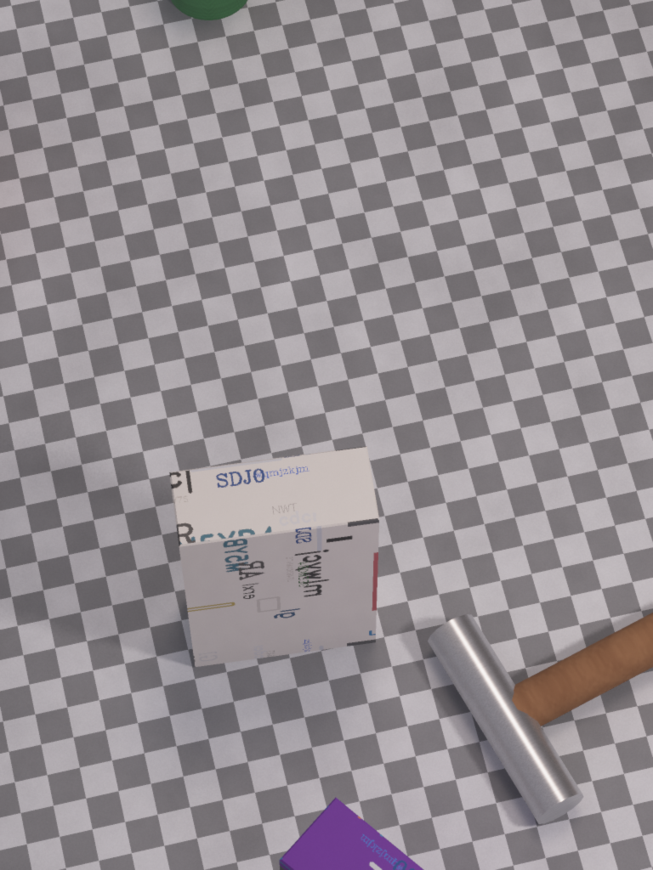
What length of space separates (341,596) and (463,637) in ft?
0.25

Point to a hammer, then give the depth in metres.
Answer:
(536, 701), 1.363 metres

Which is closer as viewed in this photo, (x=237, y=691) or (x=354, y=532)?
(x=354, y=532)

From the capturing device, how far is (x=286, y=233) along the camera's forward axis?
1.51 m

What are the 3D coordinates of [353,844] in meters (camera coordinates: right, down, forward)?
(0.012, 0.178, 1.177)

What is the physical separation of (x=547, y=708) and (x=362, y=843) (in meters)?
0.21

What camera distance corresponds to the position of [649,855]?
53.29 inches

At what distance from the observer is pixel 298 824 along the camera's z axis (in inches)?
53.61

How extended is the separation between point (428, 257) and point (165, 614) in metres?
0.26

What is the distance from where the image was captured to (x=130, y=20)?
5.171 feet

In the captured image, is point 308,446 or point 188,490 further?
point 308,446

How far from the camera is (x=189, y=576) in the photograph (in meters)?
1.29

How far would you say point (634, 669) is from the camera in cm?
137.7

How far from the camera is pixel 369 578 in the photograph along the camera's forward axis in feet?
4.35

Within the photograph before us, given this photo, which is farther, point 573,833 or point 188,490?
point 573,833

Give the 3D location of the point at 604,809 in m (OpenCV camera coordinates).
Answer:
(0.140, 0.188, 1.365)

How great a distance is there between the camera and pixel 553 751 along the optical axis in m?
1.35

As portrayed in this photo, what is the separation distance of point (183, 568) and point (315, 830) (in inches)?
6.41
